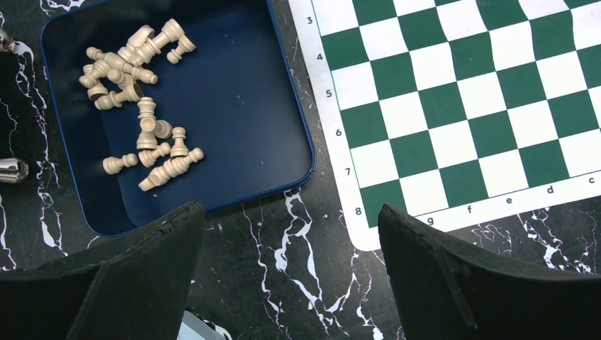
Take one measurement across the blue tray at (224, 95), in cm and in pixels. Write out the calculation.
Actual span ≈ 19.5 cm
Edge pixels: (60, 131), (288, 72)
Apparent span = sqrt((288 - 60)^2 + (131 - 72)^2) = 236 px
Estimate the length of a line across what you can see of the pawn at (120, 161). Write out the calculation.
Actual span ≈ 3.0 cm
Edge pixels: (104, 169), (135, 155)
Apparent span = sqrt((135 - 104)^2 + (169 - 155)^2) = 34 px
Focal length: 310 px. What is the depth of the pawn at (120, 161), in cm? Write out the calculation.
Distance from the camera = focal length * actual span / apparent span = 310 * 3.0 / 34 = 27.4 cm
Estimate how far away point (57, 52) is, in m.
0.252
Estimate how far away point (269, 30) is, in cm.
28.8
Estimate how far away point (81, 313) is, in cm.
6.4
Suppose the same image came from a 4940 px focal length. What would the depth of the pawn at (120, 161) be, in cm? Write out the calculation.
Distance from the camera = focal length * actual span / apparent span = 4940 * 3.0 / 34 = 435.9 cm
